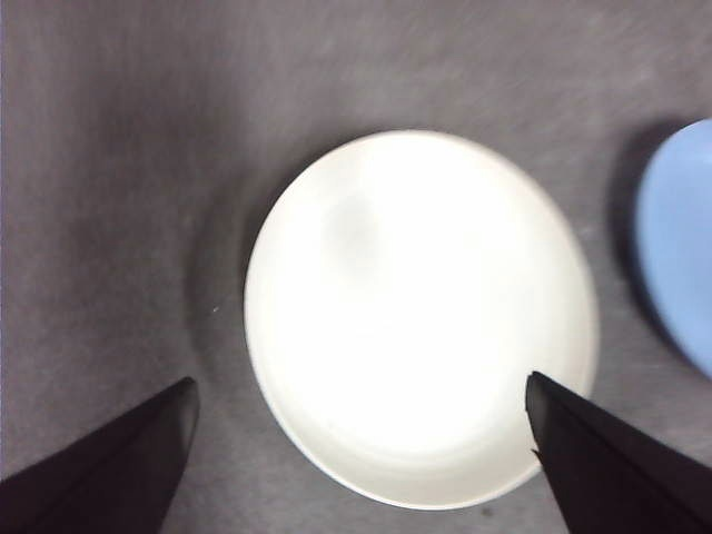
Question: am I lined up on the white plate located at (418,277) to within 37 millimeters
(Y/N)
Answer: N

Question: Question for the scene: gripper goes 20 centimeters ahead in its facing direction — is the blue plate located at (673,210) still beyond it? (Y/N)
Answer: Y

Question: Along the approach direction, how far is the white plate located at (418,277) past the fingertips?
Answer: 0.176 meters

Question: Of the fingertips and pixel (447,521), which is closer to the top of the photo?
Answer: The fingertips

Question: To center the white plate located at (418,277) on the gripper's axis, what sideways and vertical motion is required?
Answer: 0.032 meters right and 0.040 meters down

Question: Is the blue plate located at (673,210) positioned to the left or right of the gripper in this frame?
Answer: Right

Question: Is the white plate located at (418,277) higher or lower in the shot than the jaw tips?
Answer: Higher

